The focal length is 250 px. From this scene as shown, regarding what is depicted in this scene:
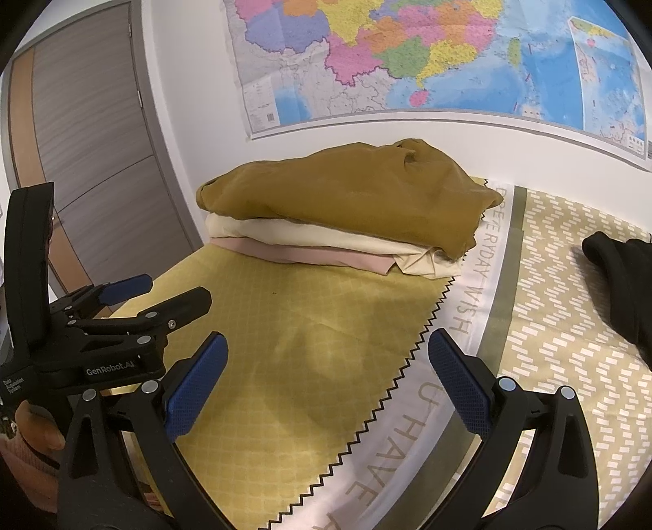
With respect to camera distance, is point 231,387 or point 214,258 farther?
point 214,258

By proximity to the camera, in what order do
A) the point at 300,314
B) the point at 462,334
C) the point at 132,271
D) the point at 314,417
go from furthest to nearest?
the point at 132,271 > the point at 300,314 > the point at 462,334 > the point at 314,417

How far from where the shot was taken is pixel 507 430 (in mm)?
46

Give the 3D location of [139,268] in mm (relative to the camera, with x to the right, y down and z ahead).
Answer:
(-1058, 13, 1109)

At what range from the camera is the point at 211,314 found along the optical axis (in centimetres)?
28.1

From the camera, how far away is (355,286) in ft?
0.92

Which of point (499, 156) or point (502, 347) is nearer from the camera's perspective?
point (502, 347)

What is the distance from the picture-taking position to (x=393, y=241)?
0.26 metres

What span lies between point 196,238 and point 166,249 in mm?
196

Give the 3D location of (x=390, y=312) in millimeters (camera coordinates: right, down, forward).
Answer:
(59, 44, 236)

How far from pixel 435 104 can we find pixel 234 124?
0.61m

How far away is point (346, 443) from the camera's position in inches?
5.55

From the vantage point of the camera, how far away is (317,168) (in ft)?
1.16

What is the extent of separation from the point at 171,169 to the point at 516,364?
4.831ft

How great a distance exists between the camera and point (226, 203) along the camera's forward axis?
0.37 metres

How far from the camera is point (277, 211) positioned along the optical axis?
32.3cm

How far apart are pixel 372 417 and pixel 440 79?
0.46 m
